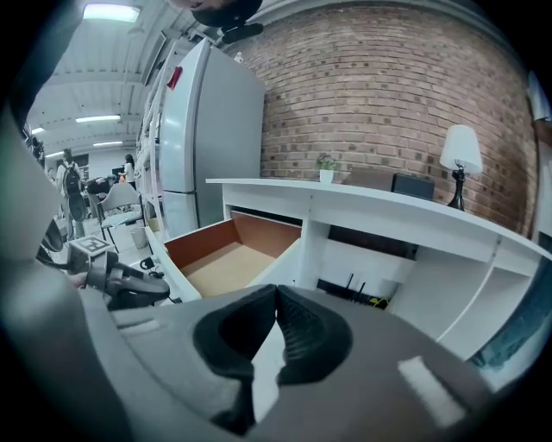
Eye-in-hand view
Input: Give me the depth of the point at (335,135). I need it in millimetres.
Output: 677 mm
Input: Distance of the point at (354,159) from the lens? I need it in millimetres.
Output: 660 mm
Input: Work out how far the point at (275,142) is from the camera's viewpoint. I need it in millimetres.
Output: 897 mm
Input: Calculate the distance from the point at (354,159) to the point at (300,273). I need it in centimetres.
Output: 70.8 cm
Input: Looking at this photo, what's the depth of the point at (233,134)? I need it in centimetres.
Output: 66.0 cm
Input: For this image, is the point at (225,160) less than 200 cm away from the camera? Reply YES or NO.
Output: YES
